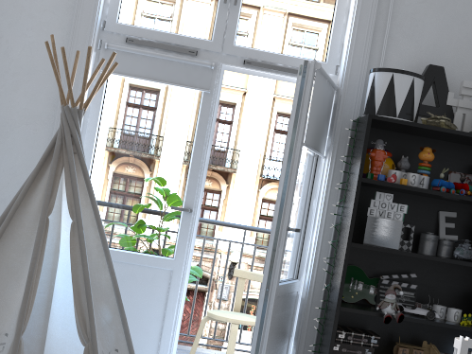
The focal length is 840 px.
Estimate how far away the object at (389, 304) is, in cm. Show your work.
Edge pixels: (391, 285), (397, 323)
Real size ≈ 17.5 cm
Size in the image = √((397 - 391)² + (323 - 285)²) = 38 px
Distance from the camera = focal length · real size / size in the image = 840 · 17.5 / 38 = 386.8 cm
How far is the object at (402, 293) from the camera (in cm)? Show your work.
Edge pixels: (377, 291), (416, 291)
Real size ≈ 19.4 cm
Size in the image = 416 - 377 = 39 px
Distance from the camera = focal length · real size / size in the image = 840 · 19.4 / 39 = 417.8 cm
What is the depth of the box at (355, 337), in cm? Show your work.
Edge pixels: (336, 334), (379, 340)
Real size ≈ 21.3 cm
Size in the image = √((379 - 336)² + (340 - 334)²) = 43 px
Distance from the camera = focal length · real size / size in the image = 840 · 21.3 / 43 = 416.1 cm
